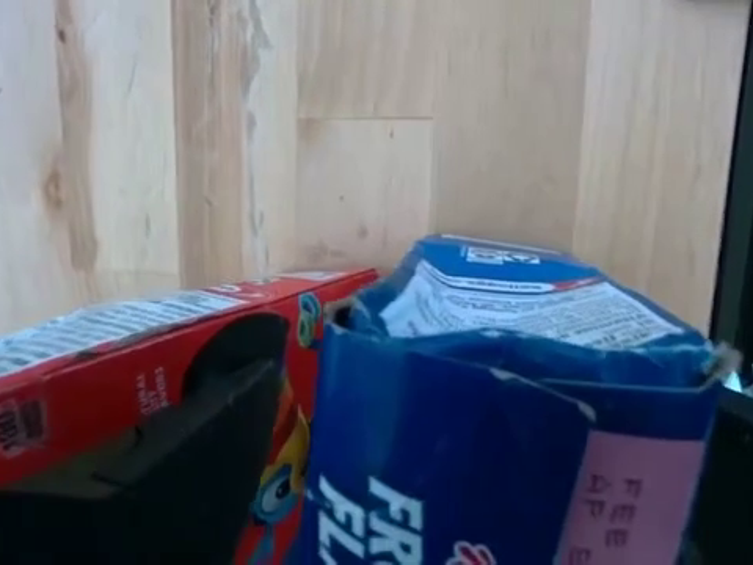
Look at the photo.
[request] am i left of the red box seen at 71,369
Answer yes or no.
[reply] No.
[request] In the robot's wrist image, does the tool tip move up or down to aim at the red box seen at 71,369?
[reply] Up.
